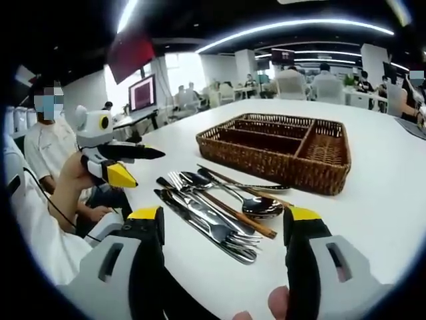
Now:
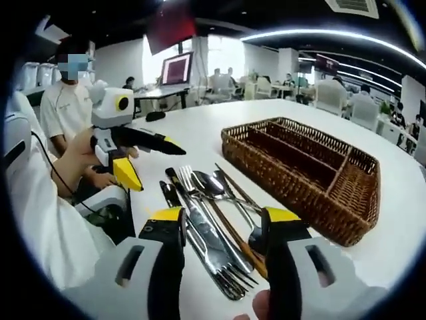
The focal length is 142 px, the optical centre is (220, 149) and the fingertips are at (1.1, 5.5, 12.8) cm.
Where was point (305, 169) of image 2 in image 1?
[275, 147]
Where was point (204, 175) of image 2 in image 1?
[190, 173]
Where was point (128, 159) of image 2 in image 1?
[120, 164]
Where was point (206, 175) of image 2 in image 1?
[192, 173]
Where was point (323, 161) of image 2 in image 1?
[290, 136]
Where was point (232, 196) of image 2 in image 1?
[218, 183]
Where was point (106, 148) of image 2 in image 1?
[98, 160]
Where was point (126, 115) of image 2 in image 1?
[108, 134]
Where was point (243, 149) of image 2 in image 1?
[217, 145]
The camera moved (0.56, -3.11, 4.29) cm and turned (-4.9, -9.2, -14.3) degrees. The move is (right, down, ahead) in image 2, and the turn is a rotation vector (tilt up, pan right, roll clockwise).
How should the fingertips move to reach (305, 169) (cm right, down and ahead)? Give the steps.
Match in image 1: (275, 147)
Lens distortion: too large to triangulate
Depth ≈ 23.7 cm
Right of the camera ≈ 16.3 cm
Down from the camera ≈ 3.9 cm
Offset = (right, down, depth) - fingertips = (16.3, 3.9, 23.7) - (1.1, 5.5, 12.8) = (15.2, -1.6, 10.9) cm
Between the fingers? no
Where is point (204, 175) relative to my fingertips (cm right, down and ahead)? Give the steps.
Match in image 1: (190, 173)
Lens distortion: small
Corrected for the turn = (190, 173) rotated by (4.9, 9.2, 14.3) degrees = (210, 155)
Parallax in y = 155 - 175 = -20 px
Pixels from centre = 155 - 149 = 6 px
Depth = (focal length · move down - pixels from centre · move ahead) / parallax = (142 · (-3.11) - 6 · 4.29) / (-20) = (-441.62 - 25.74) / (-20) = -467.36 / (-20) = 23.4 cm
Right of the camera ≈ -2.8 cm
Down from the camera ≈ 4.3 cm
Offset = (right, down, depth) - fingertips = (-2.8, 4.3, 23.4) - (1.1, 5.5, 12.8) = (-3.9, -1.2, 10.6) cm
Between the fingers? no
